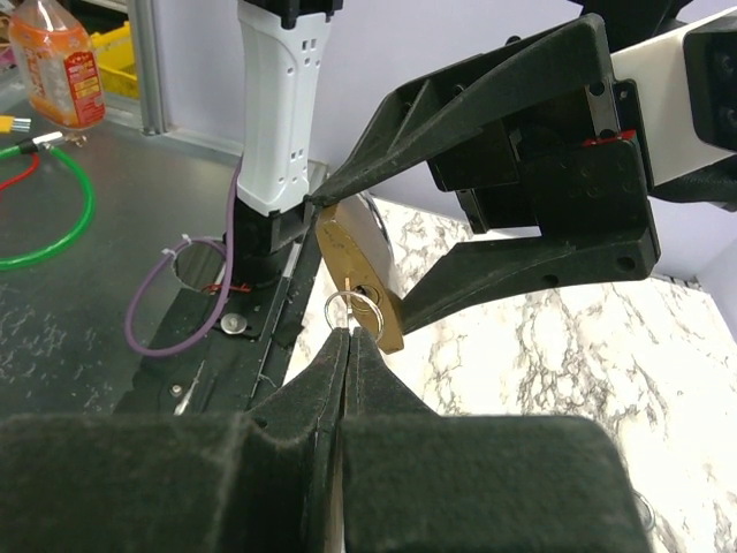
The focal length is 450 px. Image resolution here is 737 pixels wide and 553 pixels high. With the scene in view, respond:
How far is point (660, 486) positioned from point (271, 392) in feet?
1.559

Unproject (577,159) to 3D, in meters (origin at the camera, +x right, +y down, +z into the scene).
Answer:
(0.086, -0.050, 0.188)

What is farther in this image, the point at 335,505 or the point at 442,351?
the point at 442,351

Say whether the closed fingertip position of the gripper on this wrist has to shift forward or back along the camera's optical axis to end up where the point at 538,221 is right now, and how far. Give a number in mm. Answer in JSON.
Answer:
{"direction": "forward", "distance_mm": 67}

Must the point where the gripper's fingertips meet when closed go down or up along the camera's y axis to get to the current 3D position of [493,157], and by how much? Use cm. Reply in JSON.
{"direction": "up", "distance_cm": 7.6}

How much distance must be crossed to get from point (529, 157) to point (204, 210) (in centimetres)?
55.8

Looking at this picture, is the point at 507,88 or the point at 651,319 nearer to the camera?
the point at 507,88

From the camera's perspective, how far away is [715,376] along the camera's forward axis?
0.686 m

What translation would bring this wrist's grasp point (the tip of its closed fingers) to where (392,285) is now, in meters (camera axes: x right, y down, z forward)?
(0.015, -0.017, 0.052)

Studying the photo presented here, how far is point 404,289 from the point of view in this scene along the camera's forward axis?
25.67 inches

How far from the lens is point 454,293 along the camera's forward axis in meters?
0.211

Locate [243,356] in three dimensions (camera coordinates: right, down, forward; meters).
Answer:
(-0.148, 0.090, 0.522)

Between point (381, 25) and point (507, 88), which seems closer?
point (507, 88)

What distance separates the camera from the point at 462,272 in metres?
0.223

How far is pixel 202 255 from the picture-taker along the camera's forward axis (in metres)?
0.603

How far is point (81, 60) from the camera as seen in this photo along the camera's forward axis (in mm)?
643

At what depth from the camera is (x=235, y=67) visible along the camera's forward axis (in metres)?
0.695

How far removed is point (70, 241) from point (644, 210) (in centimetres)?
61.8

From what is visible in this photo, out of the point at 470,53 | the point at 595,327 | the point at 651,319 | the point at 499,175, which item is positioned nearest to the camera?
the point at 499,175

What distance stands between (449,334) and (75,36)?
0.666 m

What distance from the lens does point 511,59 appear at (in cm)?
16.3

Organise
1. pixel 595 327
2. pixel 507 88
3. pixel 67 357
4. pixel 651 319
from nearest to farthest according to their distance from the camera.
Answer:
pixel 507 88 < pixel 67 357 < pixel 595 327 < pixel 651 319

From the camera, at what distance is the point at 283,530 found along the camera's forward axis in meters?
0.051

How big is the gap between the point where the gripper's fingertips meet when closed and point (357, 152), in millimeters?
92

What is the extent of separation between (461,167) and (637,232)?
8.5cm

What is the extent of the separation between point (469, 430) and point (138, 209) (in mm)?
694

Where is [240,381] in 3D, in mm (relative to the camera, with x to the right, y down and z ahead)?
(-146, 114, 501)
